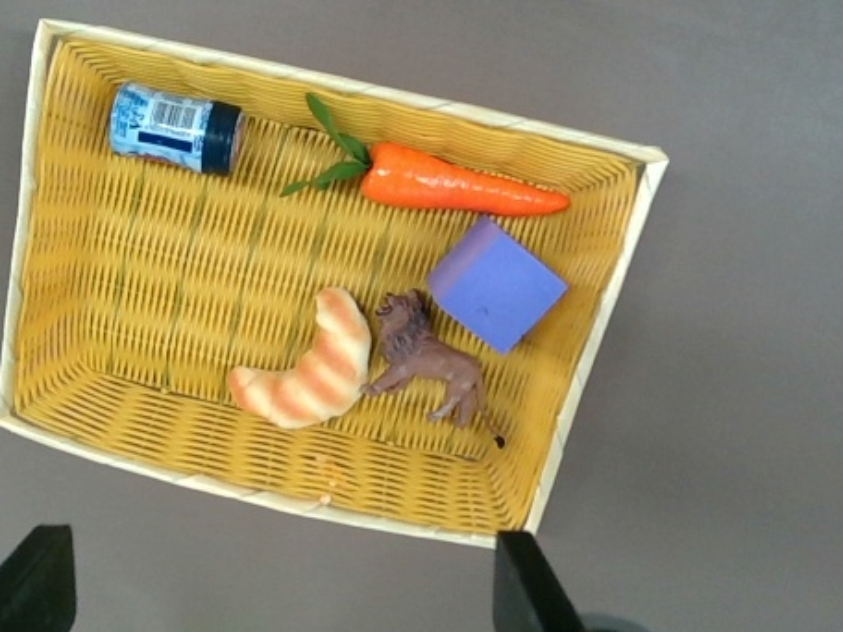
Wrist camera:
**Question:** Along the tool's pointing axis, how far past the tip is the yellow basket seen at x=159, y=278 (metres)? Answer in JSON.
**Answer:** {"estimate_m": 0.365}

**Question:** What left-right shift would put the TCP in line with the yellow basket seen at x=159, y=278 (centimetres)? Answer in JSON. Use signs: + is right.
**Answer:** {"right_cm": -11.7}

